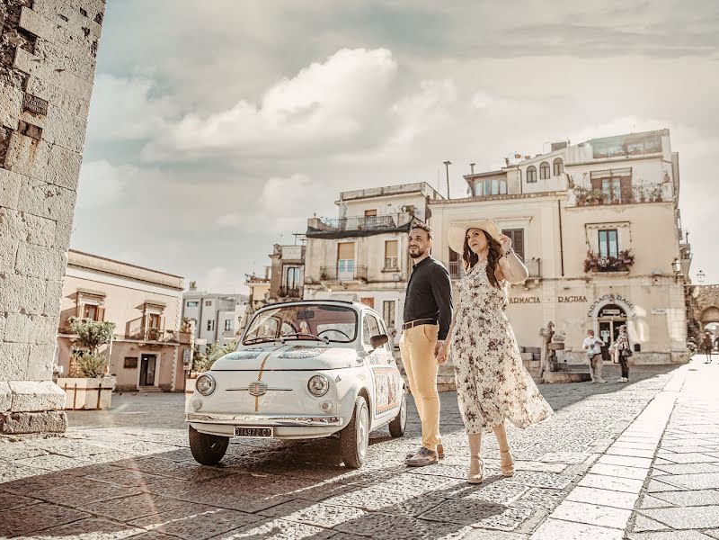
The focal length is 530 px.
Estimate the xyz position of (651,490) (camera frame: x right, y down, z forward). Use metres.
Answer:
(1.76, 1.32, 3.15)

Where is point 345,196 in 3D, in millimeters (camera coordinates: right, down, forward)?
(-930, -4974, 36064)

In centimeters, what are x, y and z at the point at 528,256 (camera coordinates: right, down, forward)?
(908, -70, 2835)

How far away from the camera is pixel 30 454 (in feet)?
14.4

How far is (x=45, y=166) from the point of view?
18.7 ft

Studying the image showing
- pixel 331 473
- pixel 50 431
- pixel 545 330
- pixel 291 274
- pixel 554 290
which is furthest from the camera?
pixel 291 274

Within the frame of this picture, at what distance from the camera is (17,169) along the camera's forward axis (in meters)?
5.48

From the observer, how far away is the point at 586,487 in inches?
124

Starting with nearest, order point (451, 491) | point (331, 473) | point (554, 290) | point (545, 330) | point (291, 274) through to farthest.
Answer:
1. point (451, 491)
2. point (331, 473)
3. point (545, 330)
4. point (554, 290)
5. point (291, 274)

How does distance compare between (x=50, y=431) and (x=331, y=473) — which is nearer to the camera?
(x=331, y=473)

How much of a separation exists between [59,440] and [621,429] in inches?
223

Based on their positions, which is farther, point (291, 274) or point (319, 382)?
point (291, 274)

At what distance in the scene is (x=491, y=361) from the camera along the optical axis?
355cm

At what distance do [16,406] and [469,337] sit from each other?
4.36 meters

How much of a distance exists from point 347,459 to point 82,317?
91.0 ft

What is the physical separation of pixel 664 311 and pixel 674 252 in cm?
301

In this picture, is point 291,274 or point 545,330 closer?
point 545,330

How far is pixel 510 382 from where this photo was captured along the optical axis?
11.6 feet

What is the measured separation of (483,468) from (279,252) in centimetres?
3678

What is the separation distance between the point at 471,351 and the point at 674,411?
534cm

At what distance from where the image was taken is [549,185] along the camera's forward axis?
33.7m

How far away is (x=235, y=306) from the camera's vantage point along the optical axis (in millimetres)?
63089

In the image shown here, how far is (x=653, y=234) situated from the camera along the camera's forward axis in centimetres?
2598
